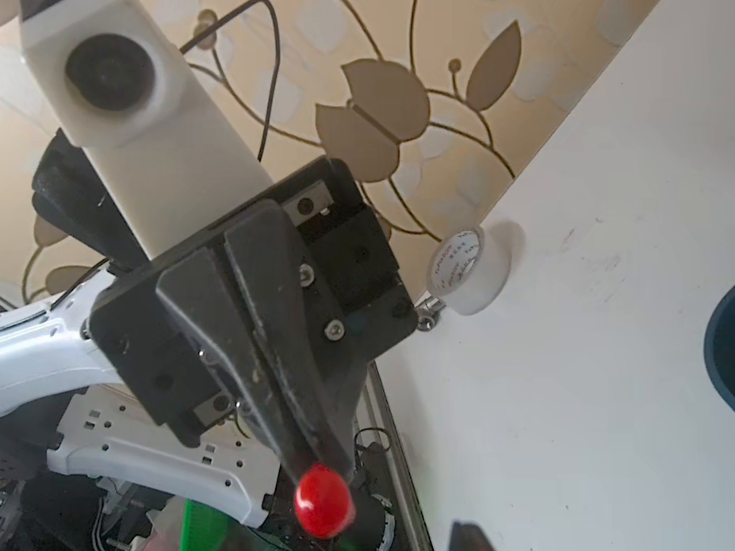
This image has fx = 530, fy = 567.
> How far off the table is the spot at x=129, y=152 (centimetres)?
39.7 cm
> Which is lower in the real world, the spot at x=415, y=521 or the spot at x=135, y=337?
the spot at x=415, y=521
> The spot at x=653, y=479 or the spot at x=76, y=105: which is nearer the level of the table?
the spot at x=653, y=479
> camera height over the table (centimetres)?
39.0 cm
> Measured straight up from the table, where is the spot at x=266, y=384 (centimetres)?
34.1 cm
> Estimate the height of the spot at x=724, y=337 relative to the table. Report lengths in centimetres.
6.0 cm
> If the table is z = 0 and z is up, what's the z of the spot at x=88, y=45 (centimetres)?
42.1 cm
